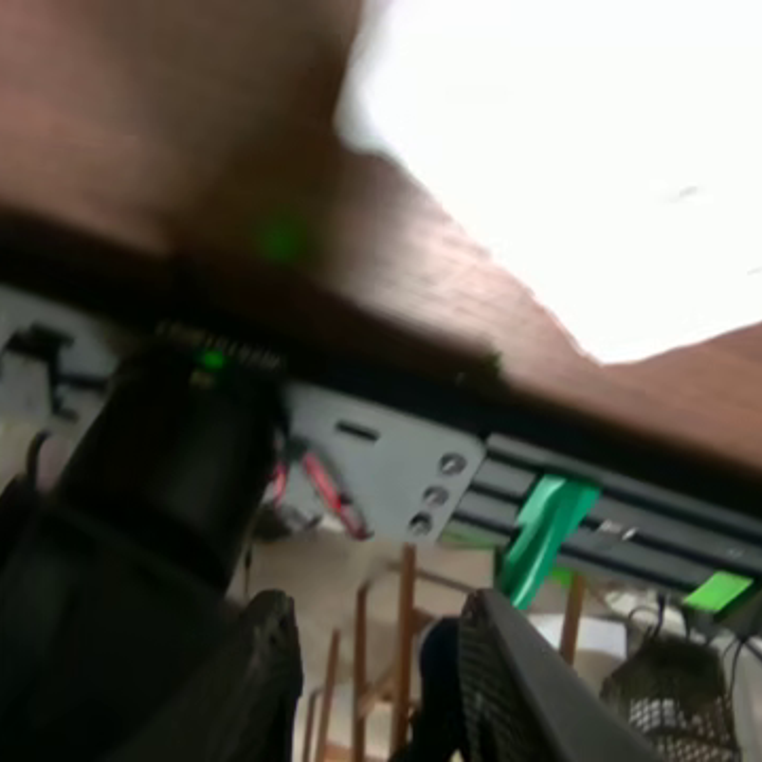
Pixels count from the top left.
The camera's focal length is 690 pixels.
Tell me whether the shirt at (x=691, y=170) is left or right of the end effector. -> right
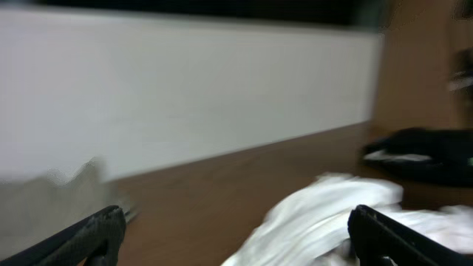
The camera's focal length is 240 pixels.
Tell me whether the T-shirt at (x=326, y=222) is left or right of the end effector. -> right
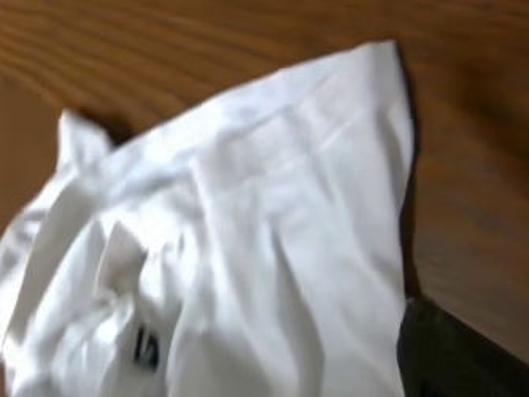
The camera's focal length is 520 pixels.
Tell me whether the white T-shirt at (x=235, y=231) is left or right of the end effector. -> right
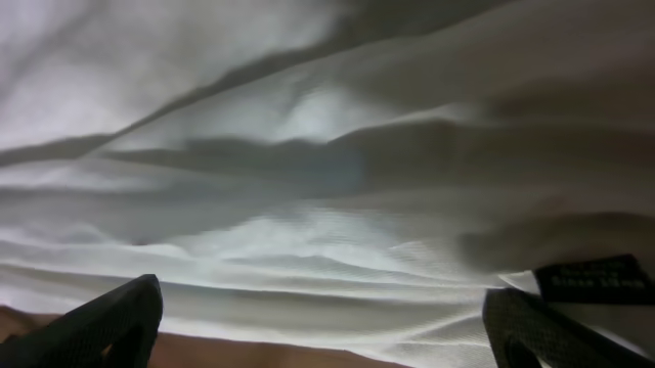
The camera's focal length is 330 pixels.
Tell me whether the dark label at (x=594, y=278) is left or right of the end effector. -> right
